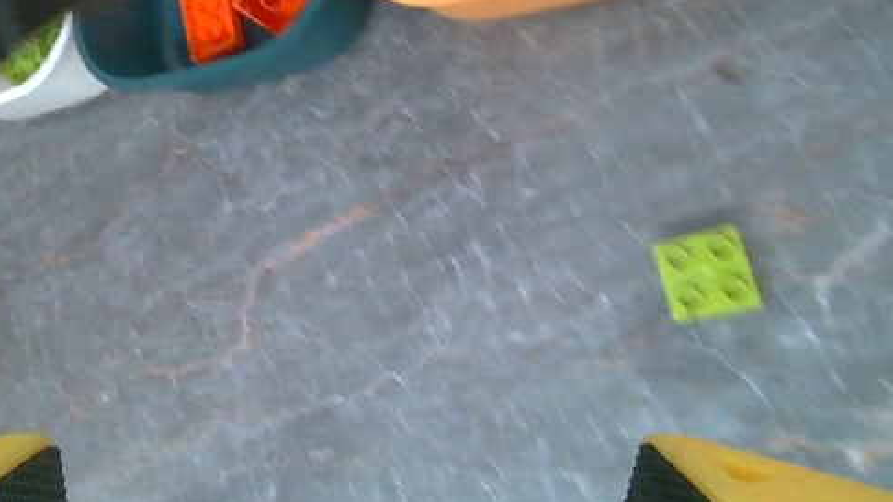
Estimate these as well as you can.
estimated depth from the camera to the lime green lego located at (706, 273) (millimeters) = 279
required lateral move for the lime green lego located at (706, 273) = right
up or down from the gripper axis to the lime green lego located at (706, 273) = down
